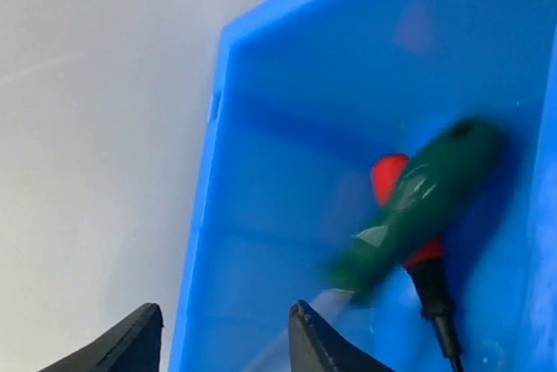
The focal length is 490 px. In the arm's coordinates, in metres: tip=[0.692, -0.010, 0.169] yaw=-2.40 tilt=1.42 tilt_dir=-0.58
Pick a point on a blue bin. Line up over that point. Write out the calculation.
Blue bin: at (251, 138)
Where the gripper would land: (464, 351)
Offset right in the image ≈ -0.017 m
Offset up in the image ≈ 0.085 m
Image right, in the arm's axes = (cos(yaw), sin(yaw)) = (cos(-2.40), sin(-2.40)) = (-0.737, -0.675)
Image up, in the arm's axes = (-sin(yaw), cos(yaw)) = (0.675, -0.737)
Move = offset right × image right + offset up × image up = -0.017 × (-0.737, -0.675) + 0.085 × (0.675, -0.737) = (0.070, -0.051) m
Target = tip + move = (0.692, -0.010) + (0.070, -0.051) = (0.762, -0.061) m
Length of the move = √(0.070² + (-0.051)²) = 0.087 m
Lined up before moving (within 0.02 m)? 0.087 ≥ 0.02, so no
